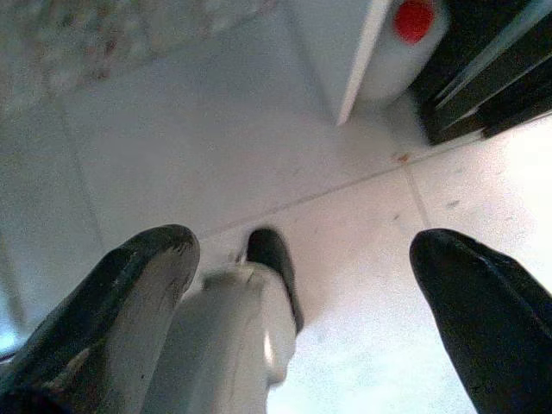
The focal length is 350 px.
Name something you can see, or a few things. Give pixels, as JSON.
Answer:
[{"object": "floor", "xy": [216, 130]}]

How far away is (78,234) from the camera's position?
0.65 meters

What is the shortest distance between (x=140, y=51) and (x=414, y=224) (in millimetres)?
597

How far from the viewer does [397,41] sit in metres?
0.39

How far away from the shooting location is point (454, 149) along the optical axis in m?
0.60

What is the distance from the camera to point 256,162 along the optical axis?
24.78 inches

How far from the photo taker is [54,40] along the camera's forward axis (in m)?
0.67

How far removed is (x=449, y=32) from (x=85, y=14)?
64.3cm

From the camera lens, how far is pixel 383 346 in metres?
0.61

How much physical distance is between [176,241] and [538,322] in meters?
0.08

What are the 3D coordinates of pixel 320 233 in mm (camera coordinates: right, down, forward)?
(77, 53, 621)

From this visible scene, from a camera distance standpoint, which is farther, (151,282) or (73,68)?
(73,68)

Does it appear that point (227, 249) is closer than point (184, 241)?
No

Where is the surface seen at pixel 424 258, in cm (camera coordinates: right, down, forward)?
(4.2, 1.5, 9.8)

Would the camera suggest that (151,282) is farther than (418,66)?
No

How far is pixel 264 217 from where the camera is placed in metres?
0.63

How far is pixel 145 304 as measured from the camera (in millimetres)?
71

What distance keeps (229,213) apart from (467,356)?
56.9 centimetres
